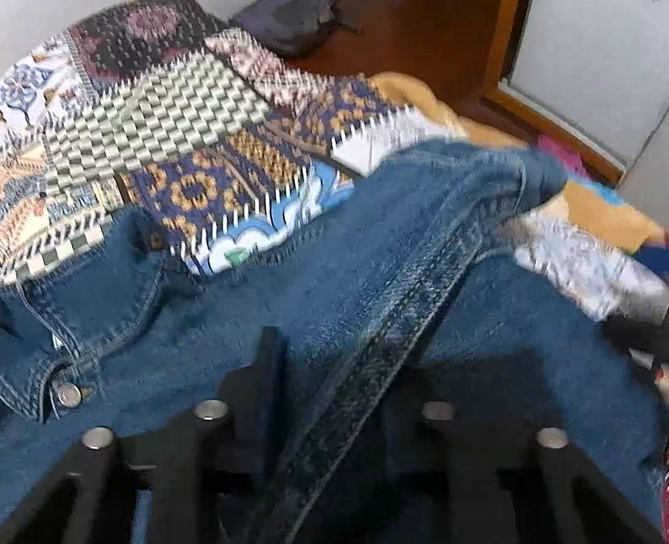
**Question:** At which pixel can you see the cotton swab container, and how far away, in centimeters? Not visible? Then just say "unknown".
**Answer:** unknown

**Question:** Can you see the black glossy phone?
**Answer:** no

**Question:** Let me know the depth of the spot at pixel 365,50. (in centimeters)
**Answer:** 130.3 cm

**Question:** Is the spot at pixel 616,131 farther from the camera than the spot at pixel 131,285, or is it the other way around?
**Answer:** the spot at pixel 616,131

